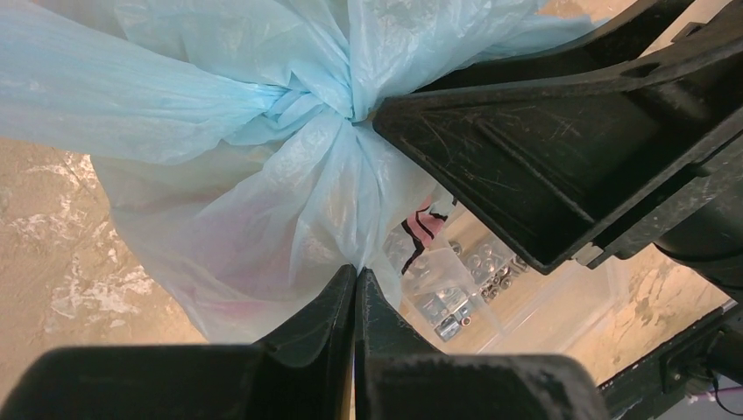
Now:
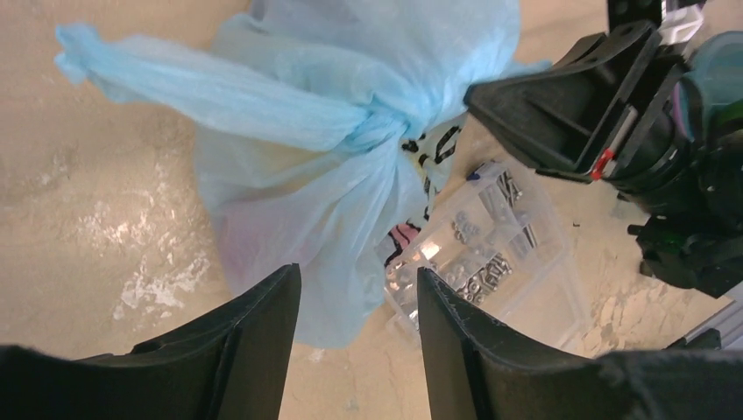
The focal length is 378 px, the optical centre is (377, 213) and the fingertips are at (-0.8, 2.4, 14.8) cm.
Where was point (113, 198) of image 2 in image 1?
[14, 179]
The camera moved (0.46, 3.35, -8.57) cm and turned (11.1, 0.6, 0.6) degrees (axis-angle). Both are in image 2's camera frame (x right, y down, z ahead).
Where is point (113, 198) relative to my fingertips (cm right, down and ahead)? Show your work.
Same point in image 1: (14, 179)
Lens distortion: small
Without the rotation = (14, 179) rotated by (-11.1, -0.6, -0.6) degrees = (5, 256)
Disparity in x = 5 - 113 = -108 px
Pixels from centre = 5 - 377 = -372 px
Depth = (focal length · move right - pixels from centre · move ahead) / disparity = (378 · 0.46 - (-372) · (-8.57)) / (-108) = (173.88 - 3188.04) / (-108) = -3014.16 / (-108) = 27.9 cm
Right of the camera ≈ -19.7 cm
Down from the camera ≈ -1.1 cm
Offset = (right, down, depth) - fingertips = (-19.7, -1.1, 27.9) - (-0.8, 2.4, 14.8) = (-18.9, -3.5, 13.1) cm
Would closing now pinch that exact spot? no
